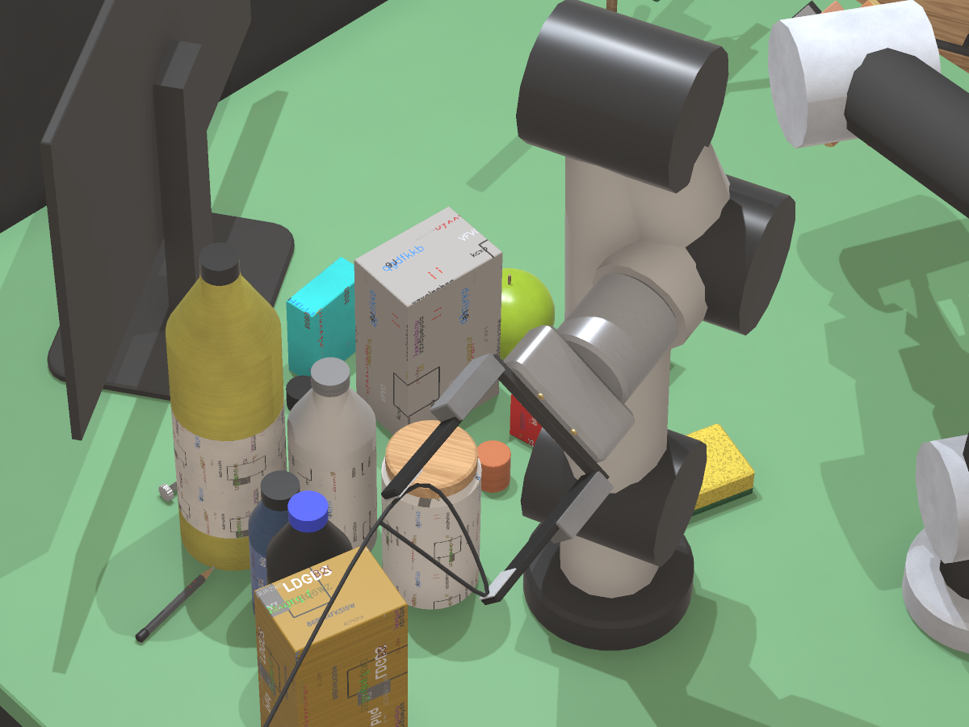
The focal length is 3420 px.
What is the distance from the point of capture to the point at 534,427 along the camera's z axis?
2.82 metres

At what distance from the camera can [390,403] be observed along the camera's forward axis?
2.82 metres

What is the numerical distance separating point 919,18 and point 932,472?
35.4 cm

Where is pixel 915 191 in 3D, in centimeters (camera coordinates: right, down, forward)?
(38.5, -15.4, 305.3)

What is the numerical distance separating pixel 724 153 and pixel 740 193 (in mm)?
716

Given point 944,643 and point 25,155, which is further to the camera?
point 25,155

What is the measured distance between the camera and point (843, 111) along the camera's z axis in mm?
2517

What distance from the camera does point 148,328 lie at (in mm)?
2908

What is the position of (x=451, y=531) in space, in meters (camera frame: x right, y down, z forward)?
(-0.025, 0.130, 2.643)

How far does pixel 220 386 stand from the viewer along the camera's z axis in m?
2.58

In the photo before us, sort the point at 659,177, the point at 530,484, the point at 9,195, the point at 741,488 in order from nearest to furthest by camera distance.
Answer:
the point at 659,177
the point at 530,484
the point at 741,488
the point at 9,195

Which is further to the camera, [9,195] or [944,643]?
[9,195]

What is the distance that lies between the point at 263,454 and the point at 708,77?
0.56 metres

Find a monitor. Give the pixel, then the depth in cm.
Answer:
[141, 193], 274.8 cm

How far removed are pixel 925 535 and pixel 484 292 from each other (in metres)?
0.40

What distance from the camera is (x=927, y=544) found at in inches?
107.19

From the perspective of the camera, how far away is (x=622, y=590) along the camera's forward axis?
2.68 m

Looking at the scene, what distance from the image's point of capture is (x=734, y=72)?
3158 millimetres
